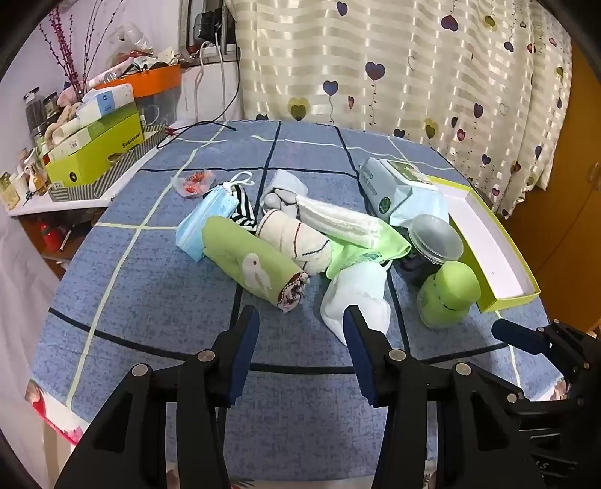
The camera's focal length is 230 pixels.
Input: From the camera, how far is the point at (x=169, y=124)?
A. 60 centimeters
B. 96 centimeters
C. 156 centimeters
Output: A
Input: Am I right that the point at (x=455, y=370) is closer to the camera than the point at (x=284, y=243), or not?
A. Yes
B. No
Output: A
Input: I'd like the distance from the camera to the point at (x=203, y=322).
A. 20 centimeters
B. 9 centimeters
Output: A
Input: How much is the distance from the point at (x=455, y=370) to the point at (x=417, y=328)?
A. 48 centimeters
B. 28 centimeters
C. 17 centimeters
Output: C
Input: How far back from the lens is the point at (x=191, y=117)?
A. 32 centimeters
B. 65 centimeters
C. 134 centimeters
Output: B
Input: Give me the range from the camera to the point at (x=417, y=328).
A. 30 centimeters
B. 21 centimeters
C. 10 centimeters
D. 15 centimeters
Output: B
